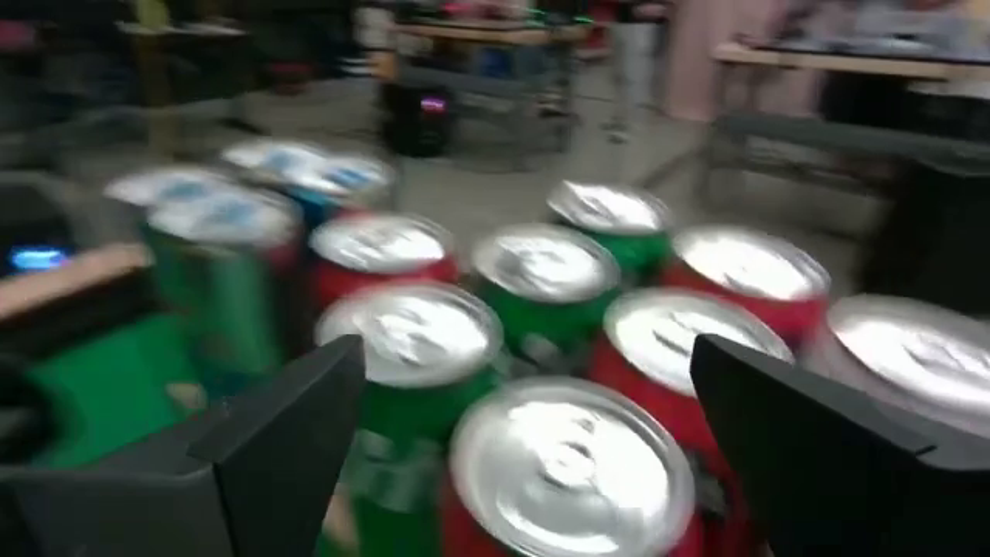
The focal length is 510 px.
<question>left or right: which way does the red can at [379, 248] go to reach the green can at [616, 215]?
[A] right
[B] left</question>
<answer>[A] right</answer>
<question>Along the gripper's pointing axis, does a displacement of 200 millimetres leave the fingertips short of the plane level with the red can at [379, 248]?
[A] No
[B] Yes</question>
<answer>[A] No</answer>
